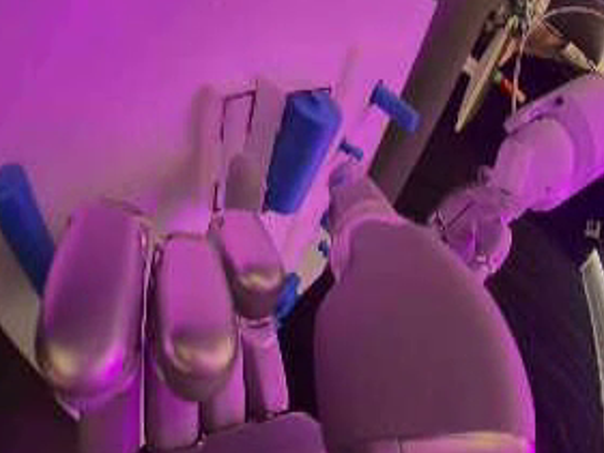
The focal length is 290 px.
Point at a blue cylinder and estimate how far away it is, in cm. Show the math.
Position in the image: (302, 147)
Edge pixels: (273, 143), (325, 158)
Size in pixels = sqrt((325 - 273)^2 + (158 - 143)^2) = 54 px
True size ≈ 3.0 cm
Depth = focal length * true size / size in pixels = 290 * 3.0 / 54 = 16.1 cm
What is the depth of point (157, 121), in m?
0.108
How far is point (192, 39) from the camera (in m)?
0.099
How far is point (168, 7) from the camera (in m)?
0.085
